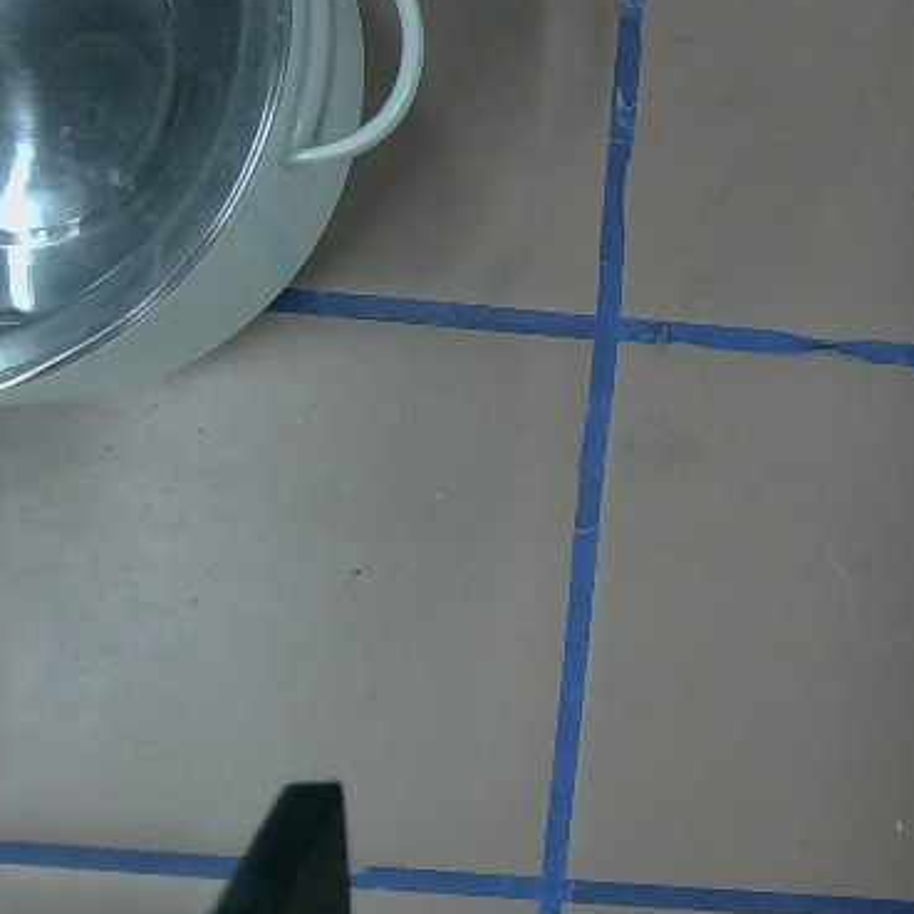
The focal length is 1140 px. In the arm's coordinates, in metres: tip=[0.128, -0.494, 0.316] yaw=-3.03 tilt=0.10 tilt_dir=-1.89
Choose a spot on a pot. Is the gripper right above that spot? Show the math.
Pot: at (85, 130)
Going straight down, the gripper lands at: (600, 523)
Error right in the image ≈ -0.181 m
Error up in the image ≈ 0.150 m
Image right, in the arm's axes = (cos(yaw), sin(yaw)) = (cos(-3.03), sin(-3.03)) = (-0.994, -0.111)
Image up, in the arm's axes = (-sin(yaw), cos(yaw)) = (0.111, -0.994)
Move = error right × image right + error up × image up = -0.181 × (-0.994, -0.111) + 0.150 × (0.111, -0.994) = (0.197, -0.129) m
Goal = tip + move = (0.128, -0.494) + (0.197, -0.129) = (0.325, -0.623) m
Distance to move = √(0.197² + (-0.129)²) = 0.235 m
Lined up (within 0.02 m)? 0.235 ≥ 0.02, so no
